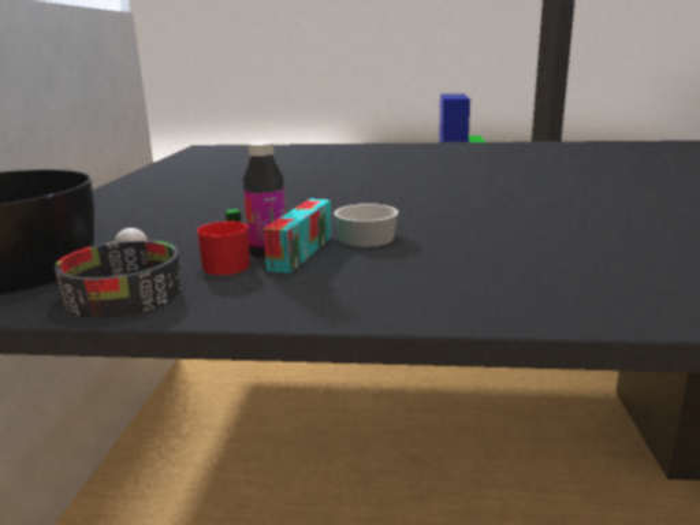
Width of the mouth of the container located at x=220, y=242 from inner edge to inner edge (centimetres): 5.6
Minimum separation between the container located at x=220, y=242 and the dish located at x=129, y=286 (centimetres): 3.4
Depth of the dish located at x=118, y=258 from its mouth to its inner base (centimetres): 3.6
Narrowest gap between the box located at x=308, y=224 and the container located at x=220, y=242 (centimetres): 2.6
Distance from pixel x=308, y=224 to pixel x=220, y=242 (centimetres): 11.2
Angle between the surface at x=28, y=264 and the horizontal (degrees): 79
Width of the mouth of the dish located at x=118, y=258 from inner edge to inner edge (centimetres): 11.3
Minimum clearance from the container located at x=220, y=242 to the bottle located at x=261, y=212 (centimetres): 1.5
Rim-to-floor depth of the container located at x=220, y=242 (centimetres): 4.5
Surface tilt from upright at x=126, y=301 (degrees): 4
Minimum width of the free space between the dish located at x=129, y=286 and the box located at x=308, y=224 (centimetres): 9.7
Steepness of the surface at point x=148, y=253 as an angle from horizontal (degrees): 87
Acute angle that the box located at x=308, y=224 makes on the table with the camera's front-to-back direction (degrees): 19
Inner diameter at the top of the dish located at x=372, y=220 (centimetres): 7.8
